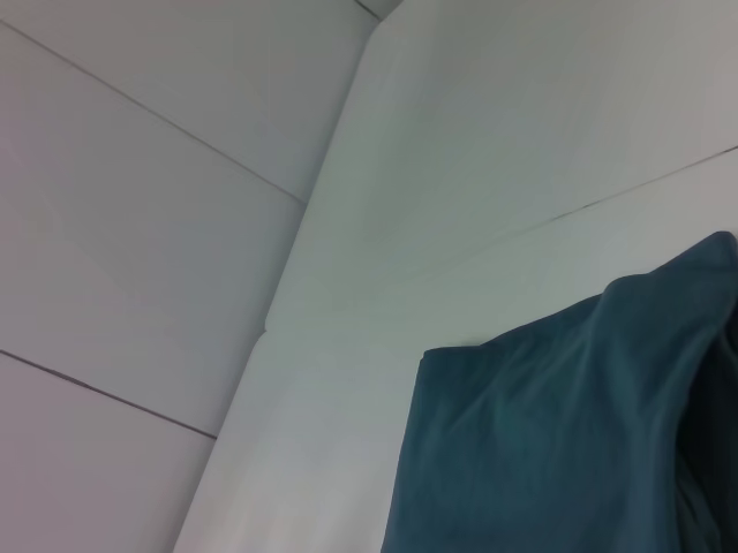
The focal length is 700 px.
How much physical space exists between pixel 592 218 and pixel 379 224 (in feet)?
1.122

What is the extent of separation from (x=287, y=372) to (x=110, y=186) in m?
0.353

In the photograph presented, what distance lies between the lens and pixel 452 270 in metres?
0.623

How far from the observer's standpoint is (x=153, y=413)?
91.4cm

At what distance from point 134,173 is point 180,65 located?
181 mm

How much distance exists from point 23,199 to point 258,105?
0.363 meters

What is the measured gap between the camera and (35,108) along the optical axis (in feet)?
2.931

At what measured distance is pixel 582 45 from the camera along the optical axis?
0.615m

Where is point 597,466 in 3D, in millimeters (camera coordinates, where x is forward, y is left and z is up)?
(376, -119, -100)

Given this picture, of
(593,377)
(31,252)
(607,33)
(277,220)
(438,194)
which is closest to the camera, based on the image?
(593,377)

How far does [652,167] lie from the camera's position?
18.46 inches

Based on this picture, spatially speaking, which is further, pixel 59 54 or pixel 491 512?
pixel 59 54

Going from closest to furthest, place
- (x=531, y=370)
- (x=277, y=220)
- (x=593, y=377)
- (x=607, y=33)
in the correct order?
(x=593, y=377) → (x=531, y=370) → (x=607, y=33) → (x=277, y=220)

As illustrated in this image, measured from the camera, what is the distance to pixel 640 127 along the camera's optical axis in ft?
1.632

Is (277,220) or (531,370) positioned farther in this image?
(277,220)

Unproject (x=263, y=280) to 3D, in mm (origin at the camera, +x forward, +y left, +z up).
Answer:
(1020, 164, -1)

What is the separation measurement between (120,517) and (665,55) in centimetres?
78.4

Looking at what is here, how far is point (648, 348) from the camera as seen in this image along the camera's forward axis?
37.2 centimetres

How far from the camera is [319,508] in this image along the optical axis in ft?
2.047

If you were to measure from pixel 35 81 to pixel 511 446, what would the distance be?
78.0 centimetres

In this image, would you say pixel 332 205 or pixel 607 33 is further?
pixel 332 205

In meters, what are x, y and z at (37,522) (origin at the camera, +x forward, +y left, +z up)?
(0.823, 0.395, -0.284)

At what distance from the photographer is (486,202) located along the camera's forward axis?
62.9 cm
